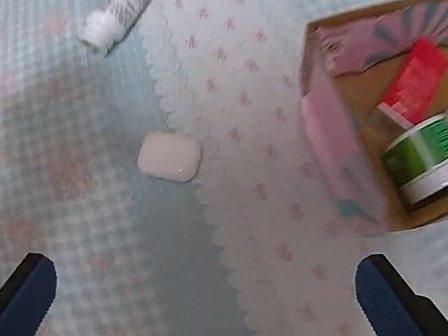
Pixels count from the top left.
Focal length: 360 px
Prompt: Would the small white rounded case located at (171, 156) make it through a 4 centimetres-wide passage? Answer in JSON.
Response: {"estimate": false}

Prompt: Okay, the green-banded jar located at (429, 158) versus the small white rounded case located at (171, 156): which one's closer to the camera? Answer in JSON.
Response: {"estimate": "green-banded jar"}

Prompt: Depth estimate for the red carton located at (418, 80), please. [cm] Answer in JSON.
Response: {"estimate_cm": 27.4}

